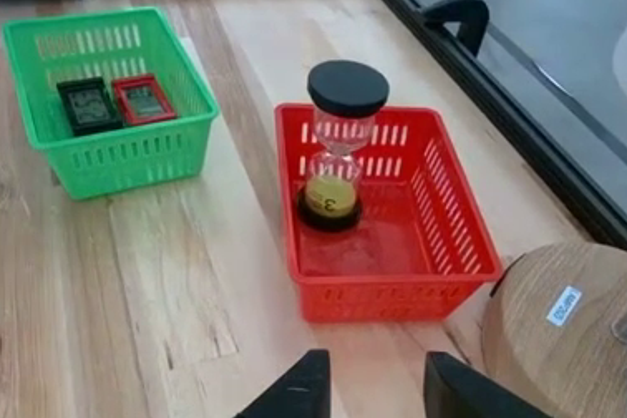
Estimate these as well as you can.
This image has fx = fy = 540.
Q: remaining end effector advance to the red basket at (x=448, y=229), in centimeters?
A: 23.3
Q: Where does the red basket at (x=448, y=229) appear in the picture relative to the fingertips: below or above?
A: Above
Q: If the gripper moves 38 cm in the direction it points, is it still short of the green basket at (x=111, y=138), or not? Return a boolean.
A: False
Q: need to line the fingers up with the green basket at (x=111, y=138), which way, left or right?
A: left
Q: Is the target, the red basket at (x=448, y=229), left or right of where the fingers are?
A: right
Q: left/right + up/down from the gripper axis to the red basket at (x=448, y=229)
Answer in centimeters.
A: 6.5 to the right, then 3.3 down
